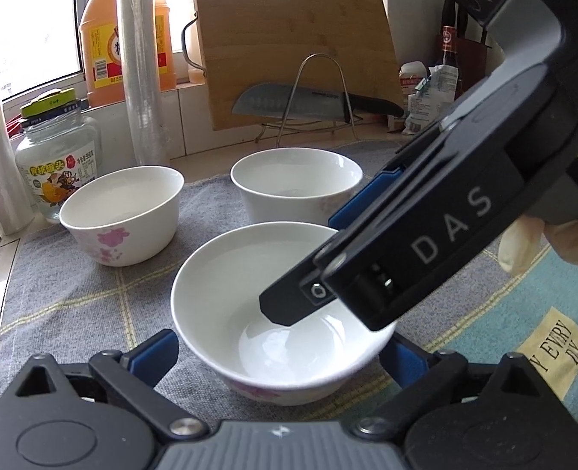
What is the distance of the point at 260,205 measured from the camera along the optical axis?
23.6 cm

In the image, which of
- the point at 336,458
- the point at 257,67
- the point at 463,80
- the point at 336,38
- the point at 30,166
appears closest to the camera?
the point at 336,458

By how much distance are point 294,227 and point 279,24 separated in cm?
36.8

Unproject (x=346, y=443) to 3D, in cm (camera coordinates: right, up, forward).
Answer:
(1.1, -4.0, 5.1)

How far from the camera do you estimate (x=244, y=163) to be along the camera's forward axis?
286 mm

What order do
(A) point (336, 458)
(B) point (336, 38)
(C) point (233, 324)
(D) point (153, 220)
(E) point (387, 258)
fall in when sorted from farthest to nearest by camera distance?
(B) point (336, 38)
(D) point (153, 220)
(C) point (233, 324)
(E) point (387, 258)
(A) point (336, 458)

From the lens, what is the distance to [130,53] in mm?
305

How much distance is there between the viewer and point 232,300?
17.5cm

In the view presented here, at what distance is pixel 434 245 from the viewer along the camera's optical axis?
6.6cm

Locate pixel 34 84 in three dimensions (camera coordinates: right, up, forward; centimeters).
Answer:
(-44.4, 27.9, 38.2)

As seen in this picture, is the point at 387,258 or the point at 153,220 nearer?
the point at 387,258

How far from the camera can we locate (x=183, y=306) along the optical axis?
5.63 inches

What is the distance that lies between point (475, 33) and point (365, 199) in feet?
2.397

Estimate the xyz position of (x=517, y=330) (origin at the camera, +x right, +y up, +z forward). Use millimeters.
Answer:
(170, -66, 183)

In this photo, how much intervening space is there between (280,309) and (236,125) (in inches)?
13.61

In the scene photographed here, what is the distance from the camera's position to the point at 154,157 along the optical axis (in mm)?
386

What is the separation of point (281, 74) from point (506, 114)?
0.416 meters

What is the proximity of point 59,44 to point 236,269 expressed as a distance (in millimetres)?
551

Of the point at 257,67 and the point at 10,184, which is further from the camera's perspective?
the point at 257,67

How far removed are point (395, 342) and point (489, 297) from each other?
0.148m

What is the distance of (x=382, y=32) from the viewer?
48.4cm

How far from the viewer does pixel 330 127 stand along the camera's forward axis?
55.3 centimetres

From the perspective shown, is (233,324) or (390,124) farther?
(390,124)
